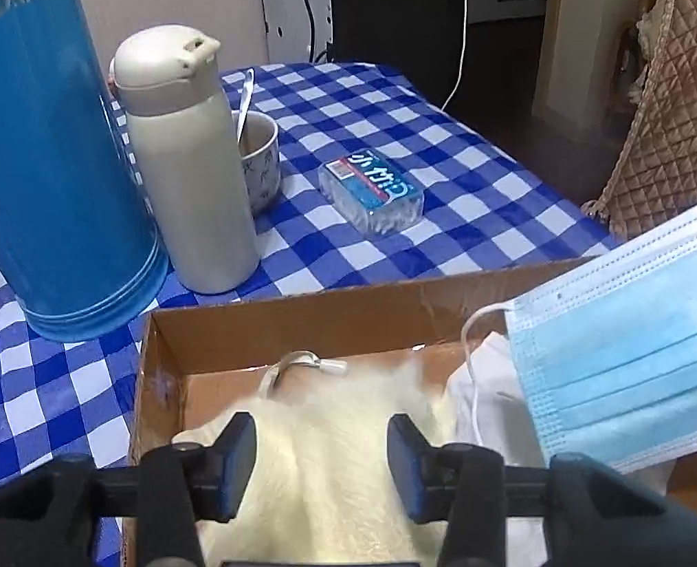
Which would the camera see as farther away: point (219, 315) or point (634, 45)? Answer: point (634, 45)
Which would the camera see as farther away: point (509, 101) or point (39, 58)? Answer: point (509, 101)
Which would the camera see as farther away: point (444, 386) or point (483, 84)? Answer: point (483, 84)
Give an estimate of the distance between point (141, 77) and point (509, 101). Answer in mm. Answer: 2208
